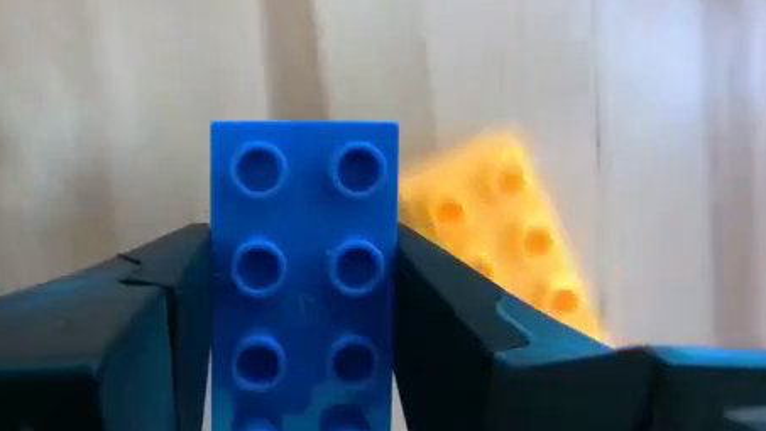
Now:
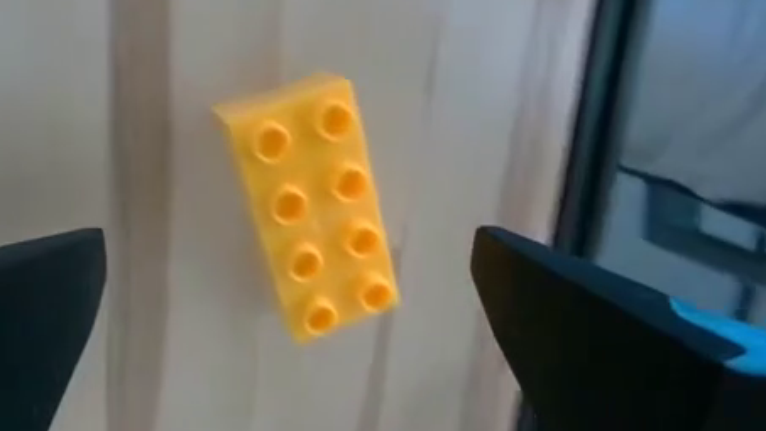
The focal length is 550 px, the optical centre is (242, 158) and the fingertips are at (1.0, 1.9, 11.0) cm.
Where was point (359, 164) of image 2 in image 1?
[541, 216]
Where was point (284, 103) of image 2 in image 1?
[456, 164]
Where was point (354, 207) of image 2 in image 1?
[546, 264]
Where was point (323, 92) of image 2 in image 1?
[494, 146]
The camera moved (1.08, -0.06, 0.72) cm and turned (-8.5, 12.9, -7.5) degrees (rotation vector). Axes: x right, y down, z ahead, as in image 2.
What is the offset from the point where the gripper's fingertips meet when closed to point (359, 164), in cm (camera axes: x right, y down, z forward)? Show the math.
Match in image 1: (541, 216)
Lens distortion: small, but the shift is too small to rely on once the turn is undone
Depth by eye ≈ 13.1 cm
Right of the camera = (x - centre x) · depth / focal length = (359 - 242) · 13.1 / 550 = 2.8 cm
Down from the camera = (y - centre y) · depth / focal length = (164 - 158) · 13.1 / 550 = 0.1 cm
From the fingertips = (right, down, depth) - fingertips = (2.8, 0.1, 13.1) - (1.0, 1.9, 11.0) = (1.8, -1.8, 2.1) cm
Between the fingers? no
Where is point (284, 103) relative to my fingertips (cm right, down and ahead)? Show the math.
Match in image 1: (456, 164)
Lens distortion: small
Corrected for the turn = (456, 164) rotated by (8.5, -12.9, 7.5) degrees = (327, 103)
Parallax in x = 327 - 284 = 43 px
Pixels from centre = 327 - 242 = 85 px
Depth = (focal length · move right - pixels from centre · move ahead) / parallax = (550 · 1.08 - 85 · 0.72) / 43 = (594 - 61.2) / 43 = 532.8 / 43 = 12.4 cm
Right of the camera = (x - centre x) · depth / focal length = (284 - 242) · 12.4 / 550 = 0.9 cm
Down from the camera = (y - centre y) · depth / focal length = (103 - 158) · 12.4 / 550 = -1.2 cm
From the fingertips = (right, down, depth) - fingertips = (0.9, -1.2, 12.4) - (1.0, 1.9, 11.0) = (-0.1, -3.1, 1.4) cm
Between the fingers? no
